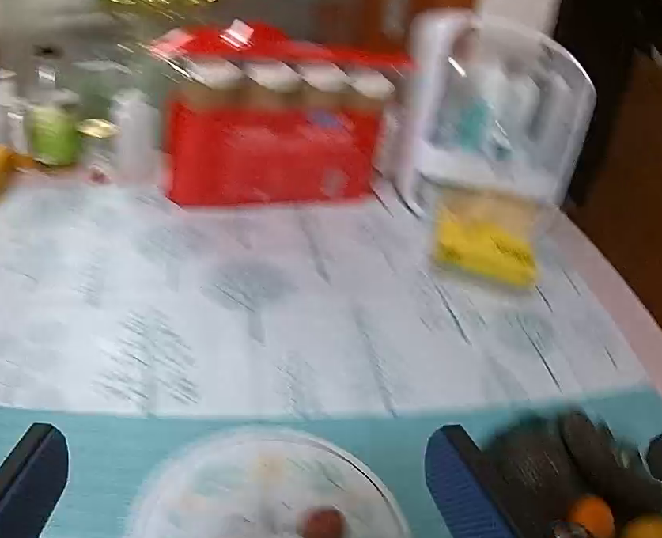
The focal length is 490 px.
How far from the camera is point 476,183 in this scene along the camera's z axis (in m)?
0.644

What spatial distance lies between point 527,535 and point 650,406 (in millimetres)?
555

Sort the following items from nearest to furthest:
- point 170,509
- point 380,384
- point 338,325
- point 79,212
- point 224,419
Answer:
point 170,509 < point 224,419 < point 380,384 < point 338,325 < point 79,212

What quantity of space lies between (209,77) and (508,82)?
0.441 meters

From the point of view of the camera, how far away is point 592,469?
1.202 feet

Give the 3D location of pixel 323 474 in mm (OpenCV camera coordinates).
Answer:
(-2, 158, 354)

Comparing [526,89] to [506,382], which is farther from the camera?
[526,89]

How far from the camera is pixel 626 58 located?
1.888m

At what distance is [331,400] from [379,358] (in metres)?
0.076

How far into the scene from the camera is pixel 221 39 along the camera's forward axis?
508 millimetres

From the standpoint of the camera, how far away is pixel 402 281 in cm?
57.1

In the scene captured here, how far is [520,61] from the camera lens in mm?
665

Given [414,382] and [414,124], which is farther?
[414,124]

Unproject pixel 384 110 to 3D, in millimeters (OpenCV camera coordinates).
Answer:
(76, -208, 618)

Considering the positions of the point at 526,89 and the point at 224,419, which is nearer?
the point at 224,419

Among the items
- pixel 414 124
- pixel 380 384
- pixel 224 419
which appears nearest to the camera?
pixel 224 419

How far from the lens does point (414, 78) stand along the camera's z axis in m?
0.630

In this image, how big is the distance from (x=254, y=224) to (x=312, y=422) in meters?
0.298

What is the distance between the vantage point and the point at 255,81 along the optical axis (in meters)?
0.528

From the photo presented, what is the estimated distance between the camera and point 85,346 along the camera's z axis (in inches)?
15.72

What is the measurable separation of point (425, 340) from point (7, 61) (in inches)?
29.01

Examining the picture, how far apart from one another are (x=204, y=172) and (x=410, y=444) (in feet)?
1.287

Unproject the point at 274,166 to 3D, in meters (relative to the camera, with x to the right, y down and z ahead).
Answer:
(-0.068, -0.129, 0.603)
